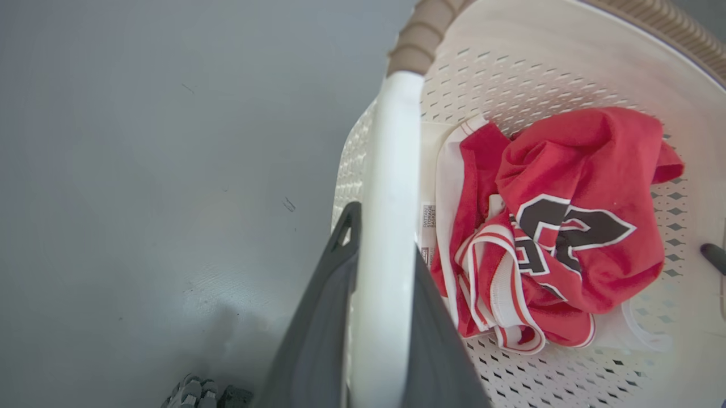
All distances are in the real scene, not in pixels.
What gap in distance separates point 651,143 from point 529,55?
0.258ft

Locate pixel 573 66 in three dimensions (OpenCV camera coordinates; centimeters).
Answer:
(11.1, -6.7, 14.1)

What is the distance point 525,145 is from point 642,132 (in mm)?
55

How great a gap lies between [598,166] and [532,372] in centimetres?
14.8

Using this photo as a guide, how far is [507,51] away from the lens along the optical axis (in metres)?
0.138

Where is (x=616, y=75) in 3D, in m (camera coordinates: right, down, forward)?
(0.136, -0.063, 0.141)

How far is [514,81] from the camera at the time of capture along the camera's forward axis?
0.522 ft

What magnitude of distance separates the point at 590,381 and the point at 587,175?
0.147 metres

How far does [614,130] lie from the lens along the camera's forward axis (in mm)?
135

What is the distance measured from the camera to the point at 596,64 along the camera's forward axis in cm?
13.7

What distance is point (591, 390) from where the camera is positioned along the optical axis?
17.5 cm

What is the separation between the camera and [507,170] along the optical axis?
18.0 cm

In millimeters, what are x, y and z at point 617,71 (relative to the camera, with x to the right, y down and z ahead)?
(134, -65, 139)

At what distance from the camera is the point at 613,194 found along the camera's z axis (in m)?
0.146

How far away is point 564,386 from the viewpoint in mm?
179

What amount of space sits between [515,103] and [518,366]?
0.185 metres

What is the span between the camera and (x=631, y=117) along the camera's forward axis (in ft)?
0.449
